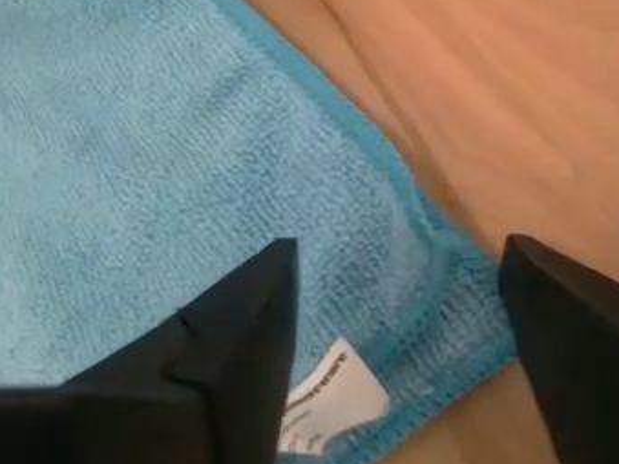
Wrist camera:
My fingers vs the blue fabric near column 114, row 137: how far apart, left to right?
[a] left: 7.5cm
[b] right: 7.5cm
[a] left: 7.5cm
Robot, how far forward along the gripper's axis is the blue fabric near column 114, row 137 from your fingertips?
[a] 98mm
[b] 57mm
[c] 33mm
[b] 57mm
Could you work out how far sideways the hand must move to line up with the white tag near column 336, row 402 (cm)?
left: 1.3cm
